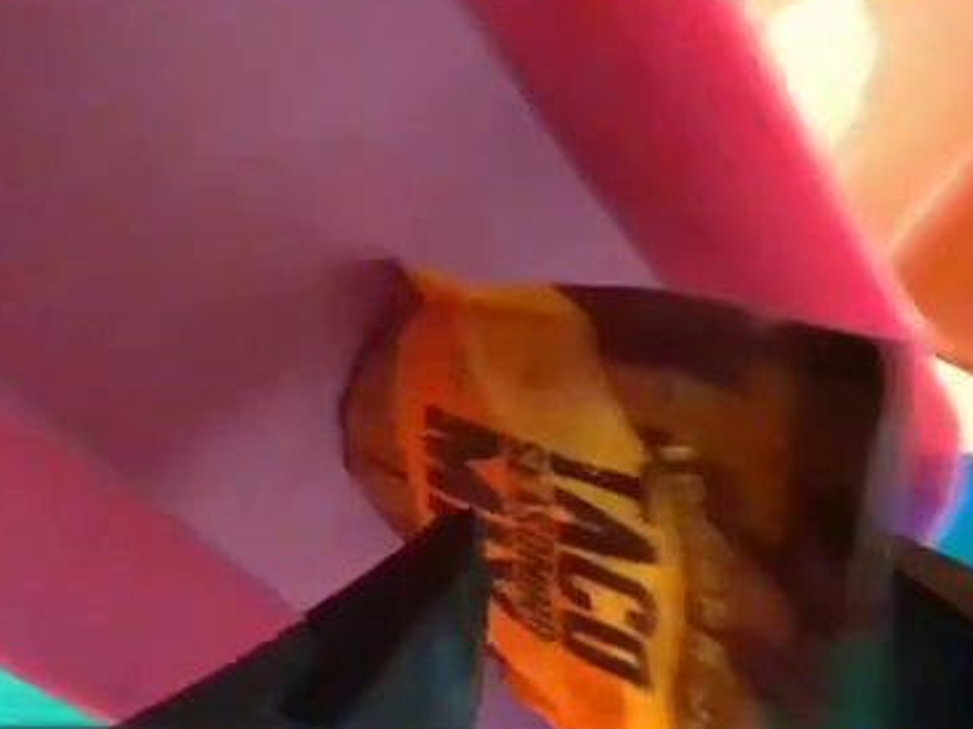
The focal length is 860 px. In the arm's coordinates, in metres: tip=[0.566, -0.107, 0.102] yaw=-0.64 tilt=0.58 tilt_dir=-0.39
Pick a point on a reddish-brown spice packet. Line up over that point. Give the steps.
Reddish-brown spice packet: at (627, 558)
Going straight down, the gripper lands at: (419, 411)
Gap right in the image ~ -0.006 m (measured in the arm's xy plane; from this camera angle, the point appears right of the landing spot)
Gap up in the image ~ -0.001 m
Image right, in the arm's axes = (cos(yaw), sin(yaw)) = (cos(-0.64), sin(-0.64)) = (0.802, -0.597)
Image up, in the arm's axes = (-sin(yaw), cos(yaw)) = (0.597, 0.802)
Move = gap right * image right + gap up * image up = -0.006 * (0.802, -0.597) + (-0.001) * (0.597, 0.802) = (-0.005, 0.003) m
Goal = tip + move = (0.566, -0.107) + (-0.005, 0.003) = (0.561, -0.104) m
Length of the move = sqrt((-0.005)**2 + 0.003**2) = 0.006 m
Lined up to begin with (within 0.02 m)? 0.006 < 0.02, so yes
